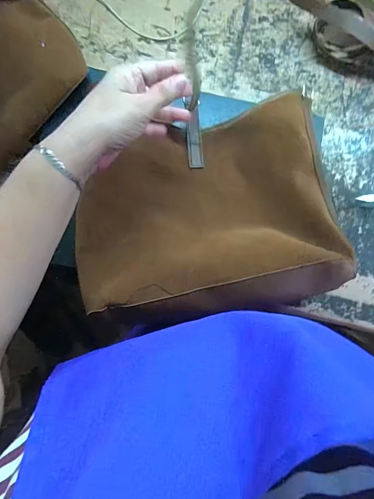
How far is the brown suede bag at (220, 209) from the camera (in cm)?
36.6
